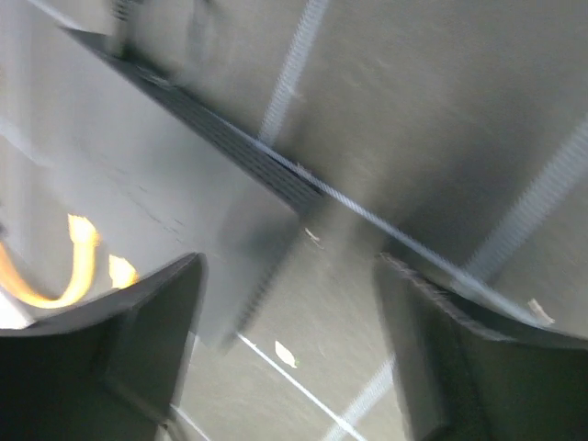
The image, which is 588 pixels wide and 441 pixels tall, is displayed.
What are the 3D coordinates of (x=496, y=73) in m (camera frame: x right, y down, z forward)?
(0.066, -0.048, 0.116)

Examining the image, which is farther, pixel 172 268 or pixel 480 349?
pixel 172 268

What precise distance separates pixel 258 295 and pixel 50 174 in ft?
0.493

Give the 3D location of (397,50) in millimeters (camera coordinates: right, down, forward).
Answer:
(37, -61, 128)

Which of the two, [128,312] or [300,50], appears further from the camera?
[300,50]

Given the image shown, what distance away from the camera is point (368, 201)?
14.9cm

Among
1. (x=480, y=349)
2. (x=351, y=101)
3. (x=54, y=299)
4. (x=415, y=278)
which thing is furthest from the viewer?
(x=54, y=299)

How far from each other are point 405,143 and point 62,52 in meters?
0.175

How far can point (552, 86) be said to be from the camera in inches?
4.32

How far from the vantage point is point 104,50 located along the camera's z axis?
0.182 meters

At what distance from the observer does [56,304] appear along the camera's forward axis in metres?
0.315

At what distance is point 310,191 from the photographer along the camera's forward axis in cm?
15.7

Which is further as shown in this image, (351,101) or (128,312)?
(351,101)

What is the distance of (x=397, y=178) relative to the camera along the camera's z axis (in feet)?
0.463

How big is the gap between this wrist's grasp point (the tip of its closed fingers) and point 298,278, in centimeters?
3.1

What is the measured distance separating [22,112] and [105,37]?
0.116 meters

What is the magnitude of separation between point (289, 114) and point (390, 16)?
0.054 meters

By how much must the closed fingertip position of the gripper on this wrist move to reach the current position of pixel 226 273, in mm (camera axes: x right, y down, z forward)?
(-29, 7, 16)

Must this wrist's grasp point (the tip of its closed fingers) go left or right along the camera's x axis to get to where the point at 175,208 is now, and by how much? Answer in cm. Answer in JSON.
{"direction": "left", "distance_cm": 5.4}

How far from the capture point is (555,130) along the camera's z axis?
0.369 feet

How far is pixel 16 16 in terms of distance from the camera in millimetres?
232

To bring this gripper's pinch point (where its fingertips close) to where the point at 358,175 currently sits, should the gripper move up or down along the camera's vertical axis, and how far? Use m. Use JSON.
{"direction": "up", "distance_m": 0.036}

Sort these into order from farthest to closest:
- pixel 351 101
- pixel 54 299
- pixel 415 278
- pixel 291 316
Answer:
pixel 54 299
pixel 291 316
pixel 351 101
pixel 415 278

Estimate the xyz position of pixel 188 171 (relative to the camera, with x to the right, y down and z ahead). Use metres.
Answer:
(-0.047, -0.022, 0.160)

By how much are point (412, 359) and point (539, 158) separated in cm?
7.7

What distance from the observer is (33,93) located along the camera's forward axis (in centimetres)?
24.6

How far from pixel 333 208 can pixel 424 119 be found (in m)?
0.052
